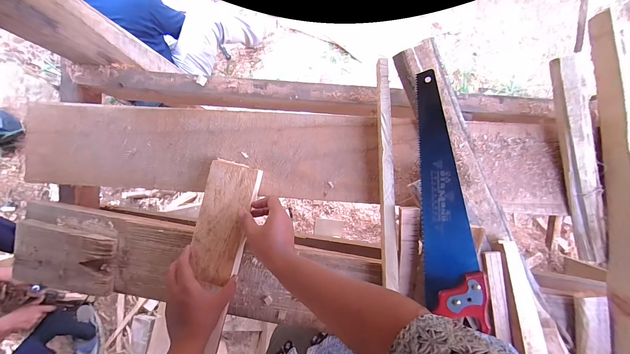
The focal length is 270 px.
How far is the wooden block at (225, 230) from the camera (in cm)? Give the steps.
Edge pixels: (238, 163), (208, 283)
True size: about 23.8 cm
Apparent size = sqrt((238 - 208)^2 + (283 - 163)^2) = 124 px
Distance = focal length * true size / apparent size = 270 * 23.8 / 124 = 51.8 cm
